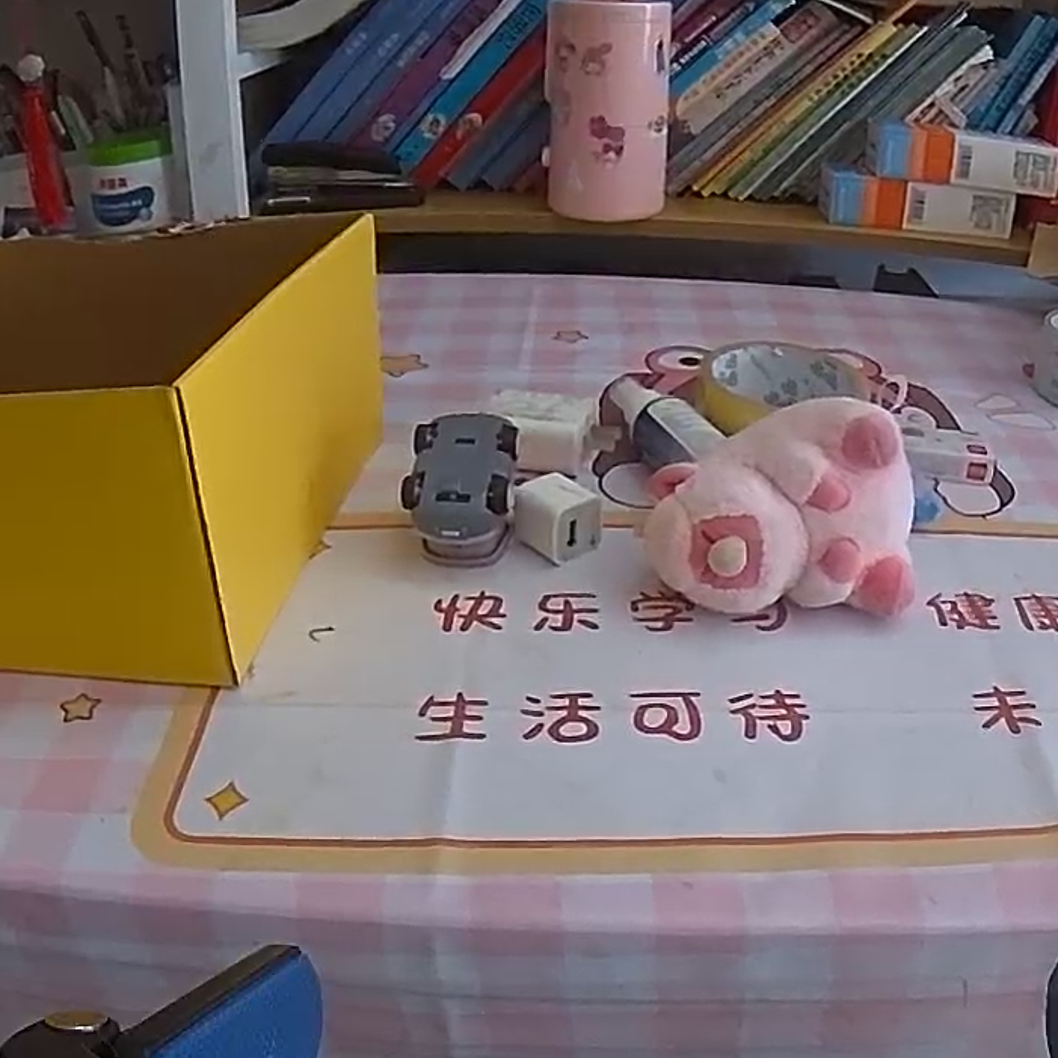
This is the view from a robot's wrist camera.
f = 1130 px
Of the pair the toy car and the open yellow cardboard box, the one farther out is the toy car.
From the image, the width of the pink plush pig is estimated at 10 cm.
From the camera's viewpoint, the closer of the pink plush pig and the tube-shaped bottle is the pink plush pig.
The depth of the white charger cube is 45 cm.
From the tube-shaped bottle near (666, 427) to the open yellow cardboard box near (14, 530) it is 29 cm.
